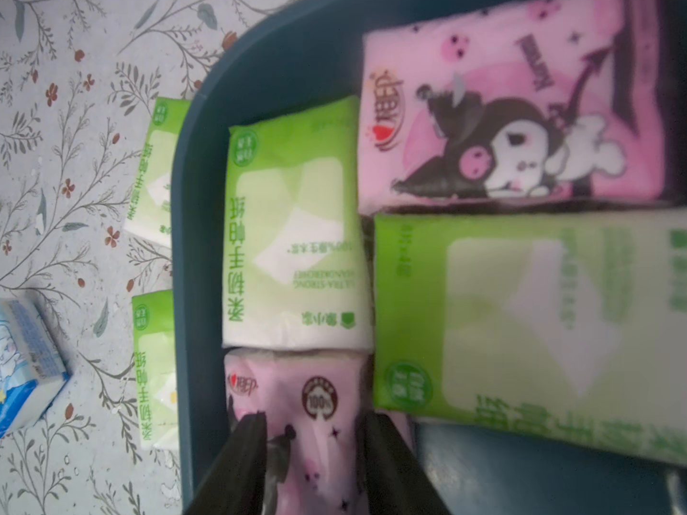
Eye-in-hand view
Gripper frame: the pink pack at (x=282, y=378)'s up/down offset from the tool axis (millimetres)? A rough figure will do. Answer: About 15 mm up.
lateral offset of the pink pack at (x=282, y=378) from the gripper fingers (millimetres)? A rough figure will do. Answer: Roughly 10 mm left for the pink pack at (x=282, y=378).
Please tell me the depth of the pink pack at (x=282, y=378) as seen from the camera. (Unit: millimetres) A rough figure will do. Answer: Looks like 94 mm.
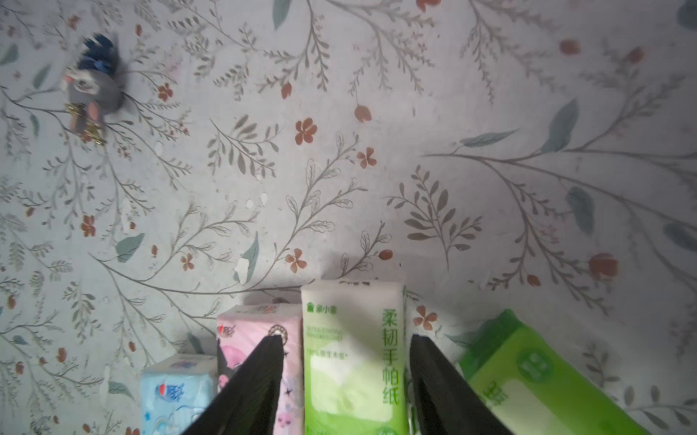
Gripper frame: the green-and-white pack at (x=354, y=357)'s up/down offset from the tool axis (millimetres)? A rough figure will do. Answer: About 23 mm down.
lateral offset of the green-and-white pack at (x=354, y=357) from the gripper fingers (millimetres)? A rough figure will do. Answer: Roughly 4 mm right for the green-and-white pack at (x=354, y=357).
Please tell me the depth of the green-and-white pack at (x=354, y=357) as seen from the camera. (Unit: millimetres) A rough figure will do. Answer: Looks like 117 mm.
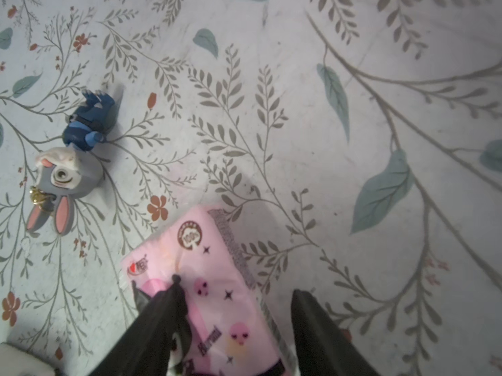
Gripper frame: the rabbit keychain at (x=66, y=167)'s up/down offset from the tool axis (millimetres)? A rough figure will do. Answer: About 37 mm up.
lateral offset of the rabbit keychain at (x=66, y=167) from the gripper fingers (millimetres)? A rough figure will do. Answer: Roughly 91 mm left for the rabbit keychain at (x=66, y=167).
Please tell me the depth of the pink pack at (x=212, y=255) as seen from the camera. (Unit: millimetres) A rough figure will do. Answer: Looks like 89 mm.
